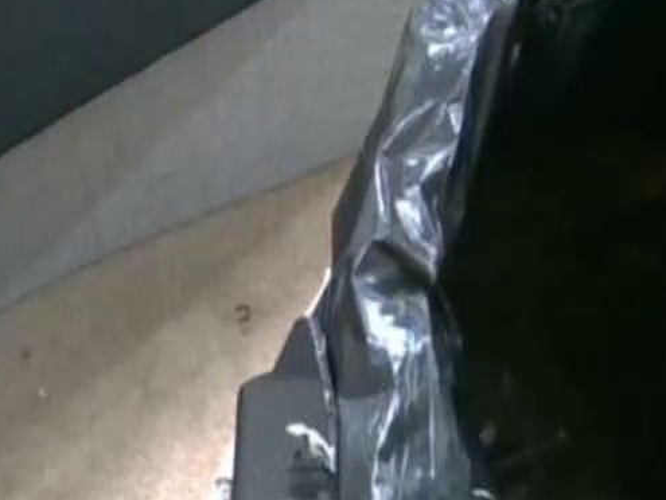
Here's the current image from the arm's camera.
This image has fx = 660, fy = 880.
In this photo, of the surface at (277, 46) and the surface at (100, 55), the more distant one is the surface at (277, 46).
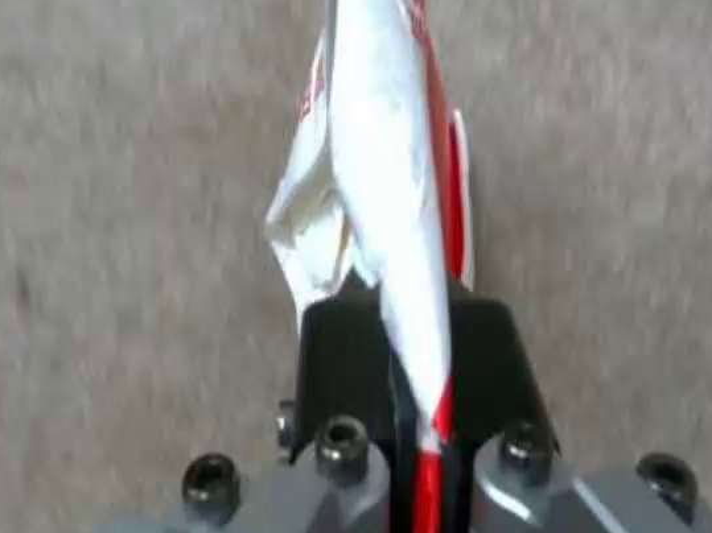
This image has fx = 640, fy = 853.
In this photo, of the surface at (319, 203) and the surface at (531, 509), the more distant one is the surface at (319, 203).
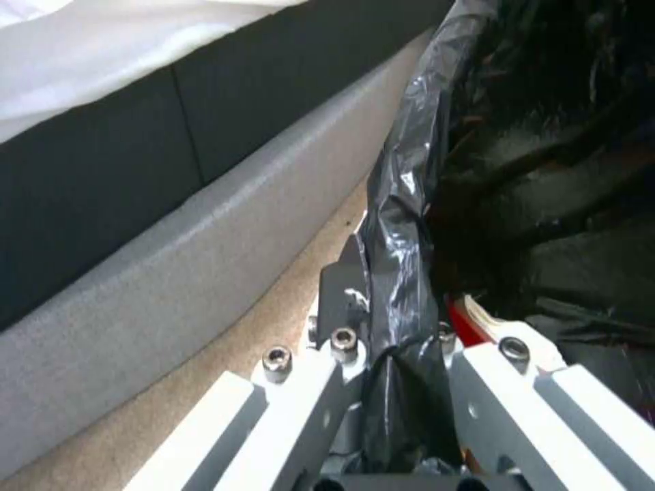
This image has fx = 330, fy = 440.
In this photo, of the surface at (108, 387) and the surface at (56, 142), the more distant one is the surface at (108, 387).
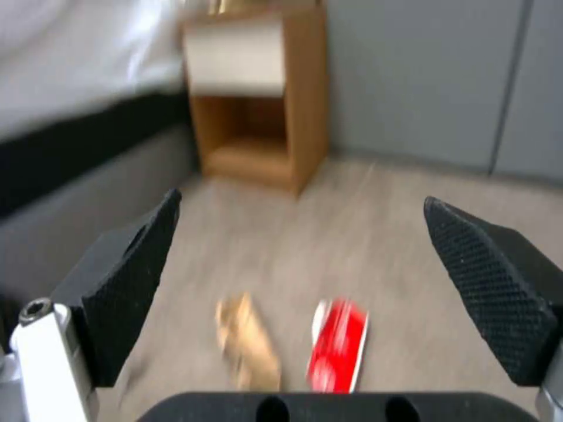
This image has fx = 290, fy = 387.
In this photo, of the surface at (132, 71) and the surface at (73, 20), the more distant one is the surface at (132, 71).
